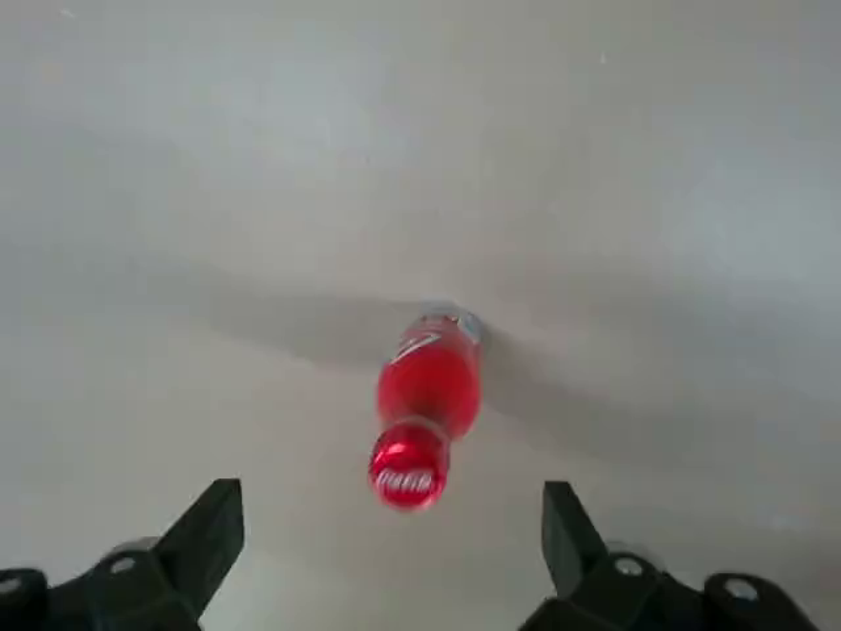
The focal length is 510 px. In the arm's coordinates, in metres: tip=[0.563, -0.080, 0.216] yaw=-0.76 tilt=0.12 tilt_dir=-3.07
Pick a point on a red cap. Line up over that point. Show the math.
Red cap: pixel (410, 459)
Spot straight below the gripper: (411, 433)
Gap right in the image ≈ 0.001 m
Gap up in the image ≈ -0.006 m
Image right, in the arm's axes = (cos(yaw), sin(yaw)) = (cos(-0.76), sin(-0.76)) = (0.725, -0.689)
Image up, in the arm's axes = (-sin(yaw), cos(yaw)) = (0.689, 0.725)
Move = gap right × image right + gap up × image up = 0.001 × (0.725, -0.689) + (-0.006) × (0.689, 0.725) = (-0.003, -0.005) m
Goal = tip + move = (0.563, -0.080) + (-0.003, -0.005) = (0.560, -0.085) m
Length of the move = √((-0.003)² + (-0.005)²) = 0.006 m
Lined up already (within 0.02 m)? 0.006 < 0.02, so yes
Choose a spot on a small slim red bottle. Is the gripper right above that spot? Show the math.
Small slim red bottle: pixel (430, 384)
Spot straight below the gripper: (411, 433)
Gap right in the image ≈ 0.004 m
Gap up in the image ≈ 0.005 m
Image right, in the arm's axes = (cos(yaw), sin(yaw)) = (cos(-0.76), sin(-0.76)) = (0.725, -0.689)
Image up, in the arm's axes = (-sin(yaw), cos(yaw)) = (0.689, 0.725)
Move = gap right × image right + gap up × image up = 0.004 × (0.725, -0.689) + 0.005 × (0.689, 0.725) = (0.006, 0.001) m
Goal = tip + move = (0.563, -0.080) + (0.006, 0.001) = (0.569, -0.079) m
Length of the move = √(0.006² + 0.001²) = 0.006 m
Lined up (within 0.02 m)? 0.006 < 0.02, so yes
